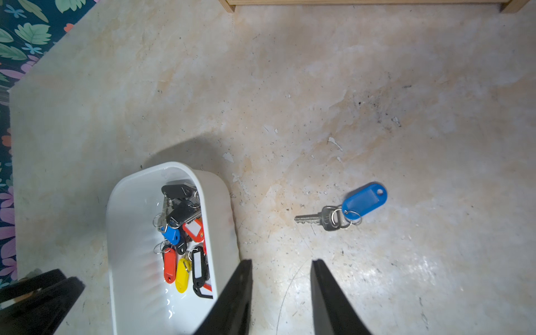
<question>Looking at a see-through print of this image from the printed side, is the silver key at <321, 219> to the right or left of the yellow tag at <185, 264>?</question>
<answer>Right</answer>
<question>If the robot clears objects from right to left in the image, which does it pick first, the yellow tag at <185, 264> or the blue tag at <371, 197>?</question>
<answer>The blue tag</answer>
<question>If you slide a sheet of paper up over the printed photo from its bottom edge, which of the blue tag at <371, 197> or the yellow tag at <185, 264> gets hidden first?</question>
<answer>The yellow tag</answer>
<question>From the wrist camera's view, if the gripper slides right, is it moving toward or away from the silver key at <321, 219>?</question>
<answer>Toward</answer>
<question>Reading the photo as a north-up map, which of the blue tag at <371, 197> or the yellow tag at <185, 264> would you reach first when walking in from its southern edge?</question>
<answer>The yellow tag</answer>
